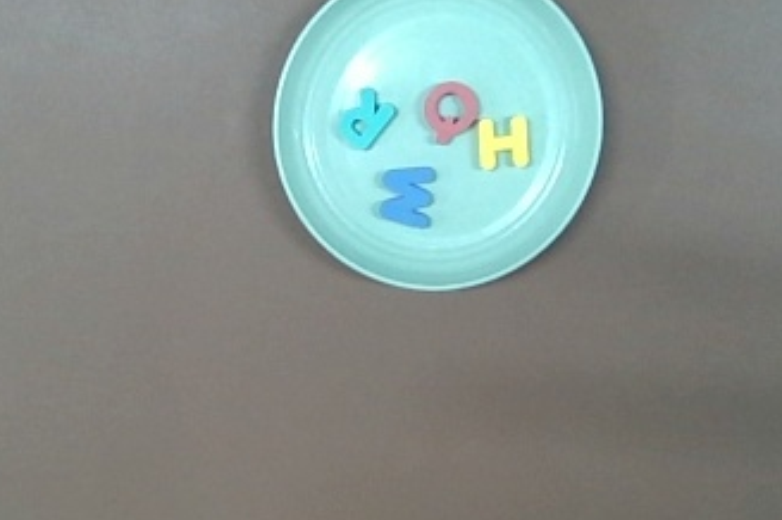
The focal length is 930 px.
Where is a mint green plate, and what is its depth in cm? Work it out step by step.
Location: (418, 25)
Edges: (275, 124), (601, 124)
Size in the image = 601 − 275 = 326 px
Real size ≈ 19.9 cm
Depth = focal length × real size / size in the image = 930 × 19.9 / 326 = 56.8 cm
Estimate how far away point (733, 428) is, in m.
0.617
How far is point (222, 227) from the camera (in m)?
0.613
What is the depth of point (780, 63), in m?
0.563
